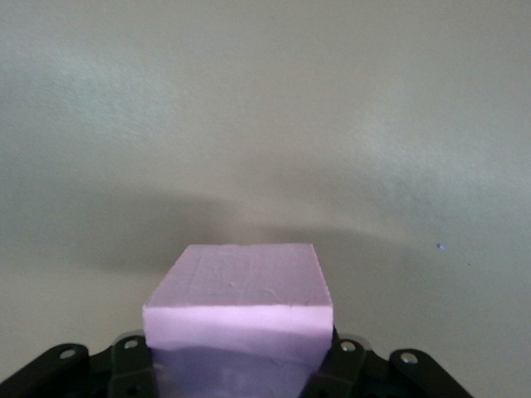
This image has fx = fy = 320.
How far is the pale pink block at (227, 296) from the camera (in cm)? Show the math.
Actual size ≈ 6.3 cm
Edge pixels: (157, 288), (332, 308)
Apparent size = √((332 - 157)² + (308 - 288)²) = 176 px
Distance from the camera = focal length × actual size / apparent size = 320 × 6.3 / 176 = 11.5 cm
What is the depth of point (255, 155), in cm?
24.2
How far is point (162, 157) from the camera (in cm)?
24.0
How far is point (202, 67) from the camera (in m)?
0.23
